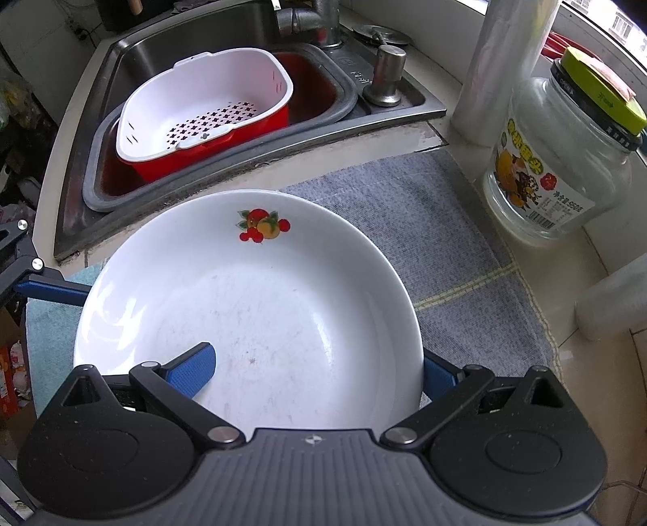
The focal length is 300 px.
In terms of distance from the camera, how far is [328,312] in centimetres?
14.4

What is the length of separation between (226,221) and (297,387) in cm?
9.0

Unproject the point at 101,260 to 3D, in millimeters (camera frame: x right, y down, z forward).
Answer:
(-179, -15, 207)

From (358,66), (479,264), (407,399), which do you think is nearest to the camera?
(407,399)

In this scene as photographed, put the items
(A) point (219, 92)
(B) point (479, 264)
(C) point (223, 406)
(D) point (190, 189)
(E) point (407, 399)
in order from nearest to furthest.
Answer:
1. (E) point (407, 399)
2. (C) point (223, 406)
3. (B) point (479, 264)
4. (D) point (190, 189)
5. (A) point (219, 92)

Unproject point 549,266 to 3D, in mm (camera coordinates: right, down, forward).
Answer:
(195, -10, 193)

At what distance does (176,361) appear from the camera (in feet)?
0.342

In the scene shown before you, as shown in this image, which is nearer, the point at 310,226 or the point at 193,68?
the point at 310,226

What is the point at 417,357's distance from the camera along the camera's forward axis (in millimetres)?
117

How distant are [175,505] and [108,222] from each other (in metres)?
0.255

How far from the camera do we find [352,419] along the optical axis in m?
0.125

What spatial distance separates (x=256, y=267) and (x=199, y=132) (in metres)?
0.295

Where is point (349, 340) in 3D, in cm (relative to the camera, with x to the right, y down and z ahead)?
(1.6, 2.9, 13.7)

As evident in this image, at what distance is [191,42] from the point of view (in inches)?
19.55

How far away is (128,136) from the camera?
0.268m

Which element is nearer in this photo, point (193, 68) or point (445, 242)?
point (445, 242)

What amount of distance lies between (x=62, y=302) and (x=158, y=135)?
309 millimetres

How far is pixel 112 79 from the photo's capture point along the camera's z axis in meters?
0.375

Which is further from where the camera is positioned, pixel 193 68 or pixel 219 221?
pixel 193 68

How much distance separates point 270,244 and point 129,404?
10.2 cm

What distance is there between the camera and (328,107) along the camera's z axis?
0.904ft

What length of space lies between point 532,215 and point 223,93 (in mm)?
404

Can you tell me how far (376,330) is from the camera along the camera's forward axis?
0.132m
